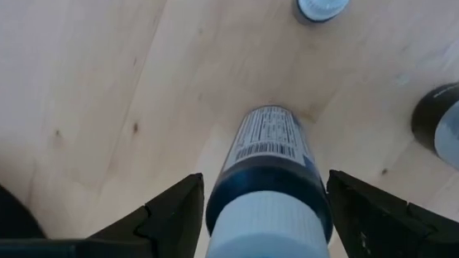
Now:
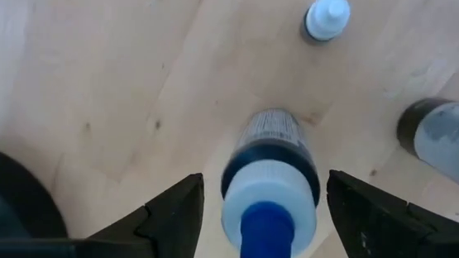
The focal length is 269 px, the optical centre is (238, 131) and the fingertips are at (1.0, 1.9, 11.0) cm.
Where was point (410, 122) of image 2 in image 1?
[429, 116]
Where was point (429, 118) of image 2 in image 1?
[454, 111]
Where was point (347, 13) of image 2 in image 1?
out of view
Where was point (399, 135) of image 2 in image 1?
[415, 127]
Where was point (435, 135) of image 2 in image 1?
out of view
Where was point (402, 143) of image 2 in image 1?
[418, 137]
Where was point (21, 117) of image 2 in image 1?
out of view
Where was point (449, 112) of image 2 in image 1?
out of view
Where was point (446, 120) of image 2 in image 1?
out of view
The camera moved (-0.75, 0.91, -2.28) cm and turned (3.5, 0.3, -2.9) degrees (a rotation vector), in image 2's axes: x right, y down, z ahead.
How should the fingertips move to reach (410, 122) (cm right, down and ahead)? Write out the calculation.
In image 1: (429, 116)
Lens distortion: small
Corrected for the turn = (429, 116) rotated by (-3.5, -0.3, 2.9) degrees = (427, 142)
Shift in y = 142 - 122 = 20 px
Pixels from centre = 142 - 131 = 11 px
Depth = (focal length * move down - pixels from centre * move ahead) / shift = (269 * 0.91 - 11 * (-2.28)) / 20 = (244.79 - (-25.08)) / 20 = 269.87 / 20 = 13.5 cm
Right of the camera = (x - centre x) * depth / focal length = (410 - 238) * 13.5 / 269 = 8.6 cm
Down from the camera = (y - centre y) * depth / focal length = (122 - 131) * 13.5 / 269 = -0.5 cm
From the fingertips = (right, down, depth) - fingertips = (8.6, -0.5, 13.5) - (1.0, 1.9, 11.0) = (7.6, -2.4, 2.5) cm
Would closing now pinch that exact spot? no
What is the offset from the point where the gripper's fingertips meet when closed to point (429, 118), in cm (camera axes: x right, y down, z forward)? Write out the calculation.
In image 1: (454, 111)
Lens distortion: small
Corrected for the turn = (454, 111) rotated by (-3.5, -0.3, 2.9) degrees = (452, 138)
Shift in x = 452 - 429 = 23 px
Pixels from centre = 452 - 238 = 214 px
Depth = (focal length * move right - pixels from centre * move ahead) / shift = (269 * (-0.75) - 214 * (-2.28)) / 23 = (-201.75 - (-487.92)) / 23 = 286.17 / 23 = 12.4 cm
Right of the camera = (x - centre x) * depth / focal length = (429 - 238) * 12.4 / 269 = 8.8 cm
Down from the camera = (y - centre y) * depth / focal length = (118 - 131) * 12.4 / 269 = -0.6 cm
From the fingertips = (right, down, depth) - fingertips = (8.8, -0.6, 12.4) - (1.0, 1.9, 11.0) = (7.8, -2.5, 1.4) cm
Would closing now pinch that exact spot? no
